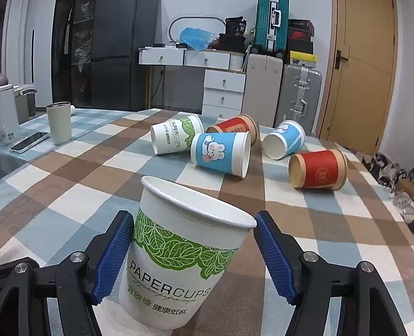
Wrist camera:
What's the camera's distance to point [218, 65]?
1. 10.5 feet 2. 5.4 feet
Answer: 2
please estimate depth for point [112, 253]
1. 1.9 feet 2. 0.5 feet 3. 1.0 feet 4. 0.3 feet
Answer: 4
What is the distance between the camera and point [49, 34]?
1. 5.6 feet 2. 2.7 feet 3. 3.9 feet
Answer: 1
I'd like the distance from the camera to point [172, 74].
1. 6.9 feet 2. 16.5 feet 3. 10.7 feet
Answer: 1
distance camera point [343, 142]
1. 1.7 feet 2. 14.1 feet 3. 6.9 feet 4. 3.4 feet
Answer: 3
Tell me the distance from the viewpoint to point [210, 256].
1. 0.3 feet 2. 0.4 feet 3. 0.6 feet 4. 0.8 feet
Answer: 1
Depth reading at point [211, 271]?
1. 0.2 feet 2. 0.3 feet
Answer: 2
